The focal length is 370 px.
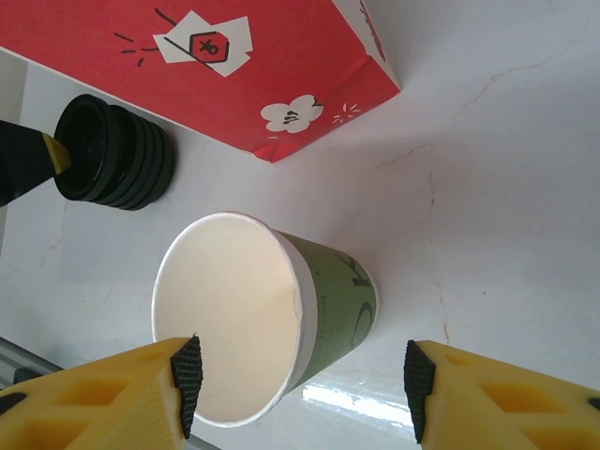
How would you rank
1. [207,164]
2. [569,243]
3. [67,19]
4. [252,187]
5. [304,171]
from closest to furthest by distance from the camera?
[67,19] → [569,243] → [304,171] → [252,187] → [207,164]

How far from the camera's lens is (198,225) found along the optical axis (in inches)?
6.61

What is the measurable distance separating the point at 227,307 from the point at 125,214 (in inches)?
9.74

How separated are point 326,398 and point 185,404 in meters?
0.177

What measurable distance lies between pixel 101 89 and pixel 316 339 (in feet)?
0.487

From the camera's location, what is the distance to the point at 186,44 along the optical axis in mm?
149

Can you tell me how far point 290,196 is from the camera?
0.901ft

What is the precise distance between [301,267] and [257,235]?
44 millimetres

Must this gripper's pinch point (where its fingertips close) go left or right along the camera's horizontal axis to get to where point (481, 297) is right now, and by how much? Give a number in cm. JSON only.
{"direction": "right", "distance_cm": 9.7}

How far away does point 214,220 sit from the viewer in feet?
0.536

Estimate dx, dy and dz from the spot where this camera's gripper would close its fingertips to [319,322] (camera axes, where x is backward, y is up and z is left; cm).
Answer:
(-5.0, -0.4, -0.7)

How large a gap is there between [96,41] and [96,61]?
0.038 feet

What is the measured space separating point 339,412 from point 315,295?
0.428 feet

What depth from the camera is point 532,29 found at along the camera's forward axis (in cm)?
19.6

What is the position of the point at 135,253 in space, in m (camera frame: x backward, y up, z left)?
(-0.377, -0.029, 0.167)

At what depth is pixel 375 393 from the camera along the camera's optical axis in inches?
8.75

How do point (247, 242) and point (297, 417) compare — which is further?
point (297, 417)

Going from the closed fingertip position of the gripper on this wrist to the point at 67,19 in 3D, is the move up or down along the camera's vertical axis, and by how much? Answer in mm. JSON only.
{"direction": "up", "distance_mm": 107}

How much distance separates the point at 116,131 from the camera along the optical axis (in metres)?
0.304

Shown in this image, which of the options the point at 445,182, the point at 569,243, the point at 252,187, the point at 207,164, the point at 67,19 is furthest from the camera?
the point at 207,164

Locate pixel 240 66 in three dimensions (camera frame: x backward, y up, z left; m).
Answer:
(-0.167, 0.072, 0.026)

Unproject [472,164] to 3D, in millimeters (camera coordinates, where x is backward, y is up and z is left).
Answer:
(-206, 34, -98)

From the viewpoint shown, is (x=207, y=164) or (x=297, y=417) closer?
(x=297, y=417)

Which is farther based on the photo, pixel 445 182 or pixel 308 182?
pixel 308 182

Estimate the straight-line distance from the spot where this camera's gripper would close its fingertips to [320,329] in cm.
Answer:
5.3

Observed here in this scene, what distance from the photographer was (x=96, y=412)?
0.060 metres

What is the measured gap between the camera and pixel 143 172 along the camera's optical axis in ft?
1.051
